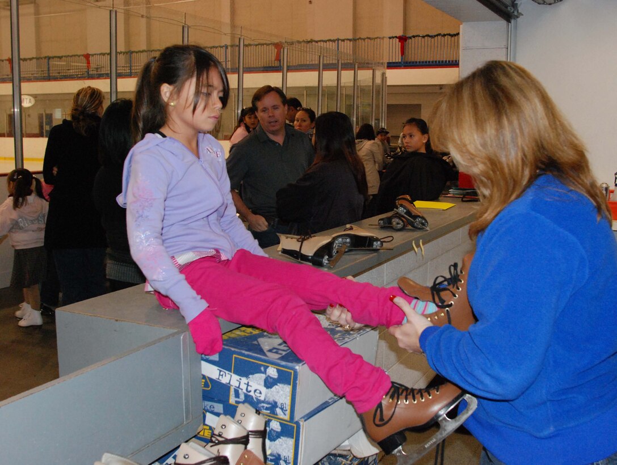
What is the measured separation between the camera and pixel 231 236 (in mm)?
2158

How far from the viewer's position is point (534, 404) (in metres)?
1.26

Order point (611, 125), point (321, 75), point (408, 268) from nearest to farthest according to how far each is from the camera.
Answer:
point (408, 268) < point (611, 125) < point (321, 75)

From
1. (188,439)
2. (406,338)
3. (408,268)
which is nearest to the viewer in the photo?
(406,338)

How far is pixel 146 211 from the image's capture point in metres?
1.62

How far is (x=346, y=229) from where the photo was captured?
9.37ft

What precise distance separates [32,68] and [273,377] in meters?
6.40

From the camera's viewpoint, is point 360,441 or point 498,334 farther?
point 360,441

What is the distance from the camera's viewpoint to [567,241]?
1.13m

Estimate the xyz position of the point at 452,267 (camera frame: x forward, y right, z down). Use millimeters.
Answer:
(2037, 491, 121)

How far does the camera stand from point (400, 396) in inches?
58.0

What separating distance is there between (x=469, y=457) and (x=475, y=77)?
2492mm

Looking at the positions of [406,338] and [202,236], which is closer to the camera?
[406,338]

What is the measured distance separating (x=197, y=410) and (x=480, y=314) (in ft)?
2.92

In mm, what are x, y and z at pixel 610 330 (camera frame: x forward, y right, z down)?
(1239, 625, 204)

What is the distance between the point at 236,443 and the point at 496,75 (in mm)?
1074

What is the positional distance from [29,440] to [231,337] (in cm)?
70

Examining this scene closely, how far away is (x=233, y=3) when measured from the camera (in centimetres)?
1938

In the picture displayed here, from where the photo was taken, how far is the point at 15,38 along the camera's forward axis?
20.4 ft

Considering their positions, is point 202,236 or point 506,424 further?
point 202,236

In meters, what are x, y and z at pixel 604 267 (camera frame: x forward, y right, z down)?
(1.19, 0.59, 0.07)

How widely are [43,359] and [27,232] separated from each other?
1342mm

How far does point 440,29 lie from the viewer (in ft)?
68.0
